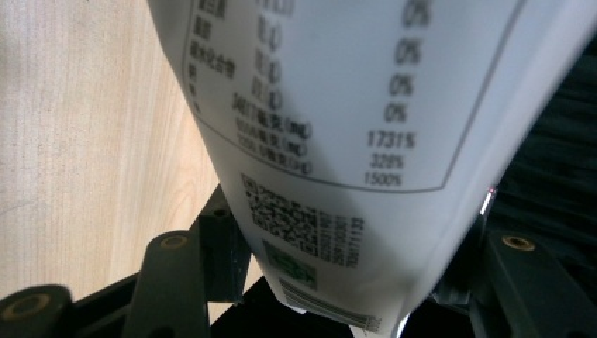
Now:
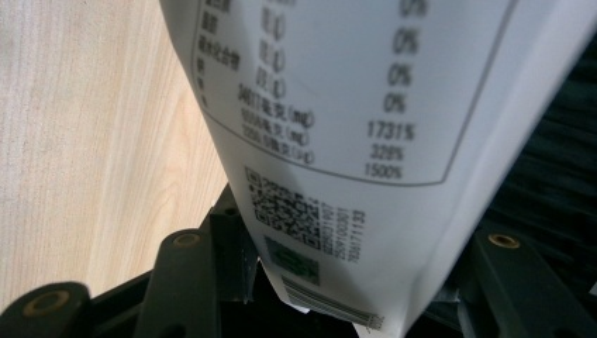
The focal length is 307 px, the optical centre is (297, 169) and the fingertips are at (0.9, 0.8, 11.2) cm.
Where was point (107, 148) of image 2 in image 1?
[120, 148]
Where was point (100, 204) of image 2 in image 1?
[117, 206]
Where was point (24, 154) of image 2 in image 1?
[39, 156]
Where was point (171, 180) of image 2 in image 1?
[185, 180]
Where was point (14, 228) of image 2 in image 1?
[35, 232]
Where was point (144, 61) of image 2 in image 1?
[151, 58]
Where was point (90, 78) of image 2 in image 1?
[98, 77]
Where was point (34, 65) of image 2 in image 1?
[42, 66]
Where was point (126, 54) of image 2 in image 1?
[132, 52]
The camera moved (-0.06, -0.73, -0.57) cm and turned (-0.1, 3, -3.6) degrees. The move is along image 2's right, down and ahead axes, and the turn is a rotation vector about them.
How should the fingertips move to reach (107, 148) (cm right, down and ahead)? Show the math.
Match in image 1: (120, 148)
Lens distortion: small
With the camera's turn undone = (120, 148) rotated by (0.1, -3, 3.6) degrees = (100, 135)
Shift in y = 135 − 148 = -13 px
Pixels from centre = 135 − 169 = -34 px
Depth = (focal length × move down − pixels from centre × move ahead) ÷ shift = (307 × (-0.73) − (-34) × (-0.57)) ÷ (-13) = (-224.11 − 19.38) ÷ (-13) = -243.49 ÷ (-13) = 18.7 cm
Right of the camera = (x − centre x) × depth ÷ focal length = (107 − 297) × 18.7 ÷ 307 = -11.6 cm
Down from the camera = (y − centre y) × depth ÷ focal length = (148 − 169) × 18.7 ÷ 307 = -1.3 cm
Offset = (right, down, depth) − fingertips = (-11.6, -1.3, 18.7) − (0.9, 0.8, 11.2) = (-12.5, -2.1, 7.5) cm
Between the fingers? no
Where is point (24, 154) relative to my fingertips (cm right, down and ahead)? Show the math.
Match in image 1: (39, 156)
Lens distortion: small
With the camera's turn undone = (39, 156) rotated by (0.1, -3, 3.6) degrees = (12, 137)
Shift in y = 137 − 154 = -17 px
Pixels from centre = 137 − 169 = -32 px
Depth = (focal length × move down − pixels from centre × move ahead) ÷ shift = (307 × (-0.73) − (-32) × (-0.57)) ÷ (-17) = (-224.11 − 18.24) ÷ (-17) = -242.35 ÷ (-17) = 14.3 cm
Right of the camera ≈ -12.9 cm
Down from the camera ≈ -0.7 cm
Offset = (right, down, depth) − fingertips = (-12.9, -0.7, 14.3) − (0.9, 0.8, 11.2) = (-13.8, -1.5, 3.1) cm
Between the fingers? no
